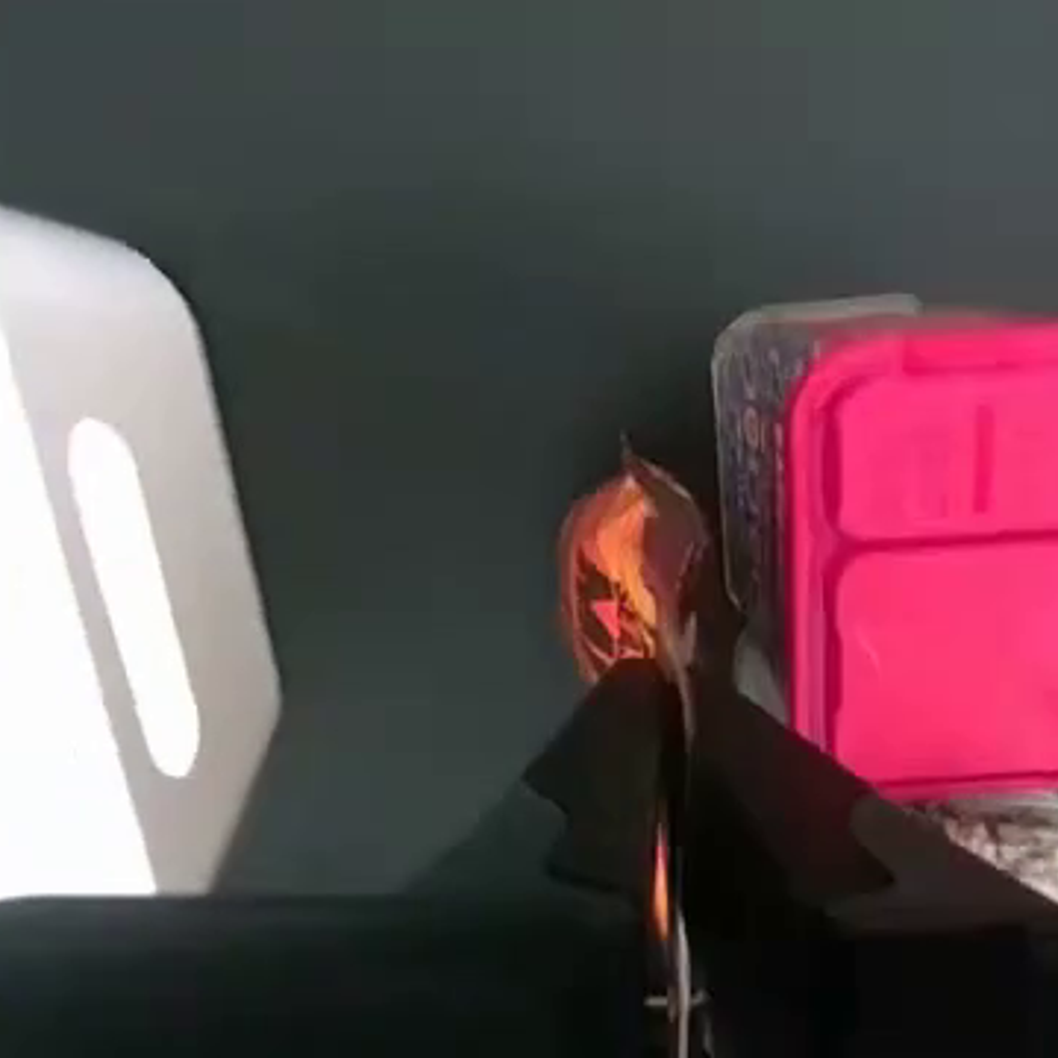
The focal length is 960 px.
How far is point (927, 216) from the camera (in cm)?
19.3
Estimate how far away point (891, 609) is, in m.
0.13
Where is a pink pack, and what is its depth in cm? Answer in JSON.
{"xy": [968, 424], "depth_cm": 12.1}
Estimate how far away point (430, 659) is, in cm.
22.0
